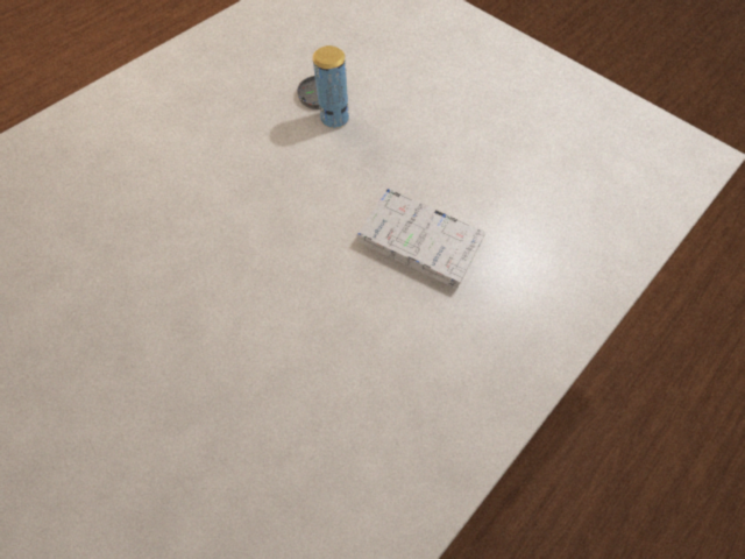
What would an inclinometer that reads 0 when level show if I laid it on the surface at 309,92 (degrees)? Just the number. 1
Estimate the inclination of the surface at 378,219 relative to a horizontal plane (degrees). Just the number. 0
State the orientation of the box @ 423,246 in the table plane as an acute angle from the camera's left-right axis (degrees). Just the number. 29
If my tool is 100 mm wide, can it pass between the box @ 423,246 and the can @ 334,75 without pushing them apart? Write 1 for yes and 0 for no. 1
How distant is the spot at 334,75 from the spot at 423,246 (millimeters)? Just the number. 314
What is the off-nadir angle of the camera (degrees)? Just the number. 26
